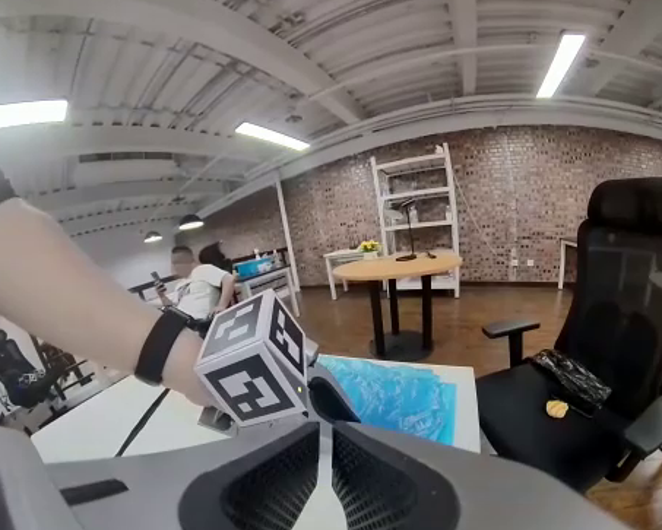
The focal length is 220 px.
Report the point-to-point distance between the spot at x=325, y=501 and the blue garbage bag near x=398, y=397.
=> 0.18 m
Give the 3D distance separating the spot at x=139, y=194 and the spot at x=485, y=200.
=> 5.86 m
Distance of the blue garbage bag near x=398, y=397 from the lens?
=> 0.28 m
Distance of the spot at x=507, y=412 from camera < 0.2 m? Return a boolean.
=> False
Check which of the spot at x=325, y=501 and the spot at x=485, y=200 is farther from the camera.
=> The spot at x=485, y=200
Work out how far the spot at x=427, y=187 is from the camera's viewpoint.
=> 3.25 m
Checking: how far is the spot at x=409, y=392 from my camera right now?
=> 0.28 m
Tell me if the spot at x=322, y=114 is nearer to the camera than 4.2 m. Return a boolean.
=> True
